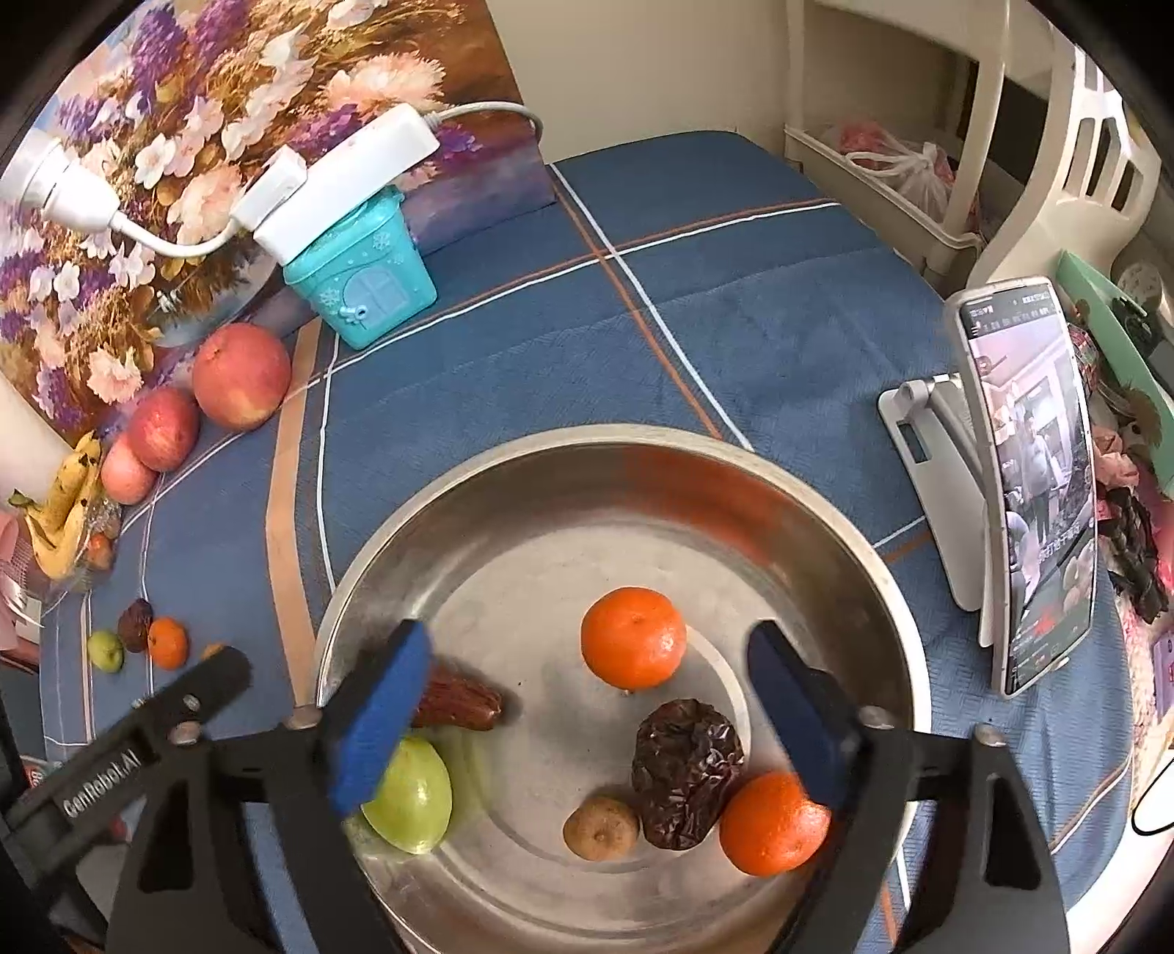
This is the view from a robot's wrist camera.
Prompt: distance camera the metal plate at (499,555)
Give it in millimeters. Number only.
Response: 186

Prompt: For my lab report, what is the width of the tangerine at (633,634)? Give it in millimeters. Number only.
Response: 35

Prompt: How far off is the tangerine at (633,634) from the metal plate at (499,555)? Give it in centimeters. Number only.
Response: 7.2

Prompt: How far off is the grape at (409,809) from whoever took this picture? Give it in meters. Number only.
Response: 0.129

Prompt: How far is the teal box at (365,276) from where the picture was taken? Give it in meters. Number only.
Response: 0.221

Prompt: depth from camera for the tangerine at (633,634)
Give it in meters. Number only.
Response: 0.139

